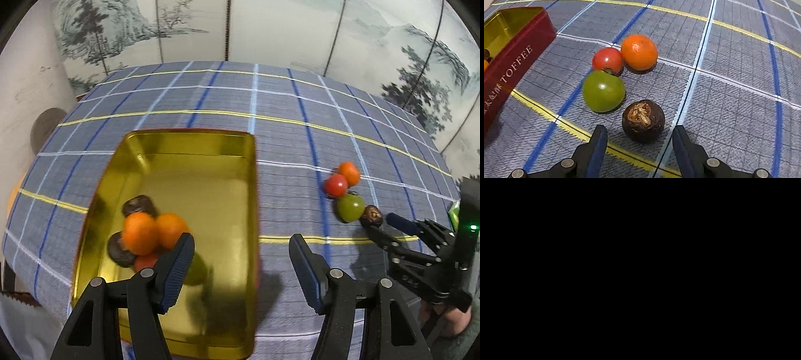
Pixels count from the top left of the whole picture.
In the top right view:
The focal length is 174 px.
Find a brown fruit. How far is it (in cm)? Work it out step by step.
Position in the image: (643, 121)
Edges: (621, 121), (665, 121)
Size in pixels = 665 - 621 = 44 px
True size: about 3.4 cm
Distance = focal length * true size / size in pixels = 174 * 3.4 / 44 = 13.4 cm
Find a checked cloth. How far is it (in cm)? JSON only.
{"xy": [739, 68], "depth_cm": 17.7}
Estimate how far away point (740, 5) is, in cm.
27.0
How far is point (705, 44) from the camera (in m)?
0.204
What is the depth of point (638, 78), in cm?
17.8
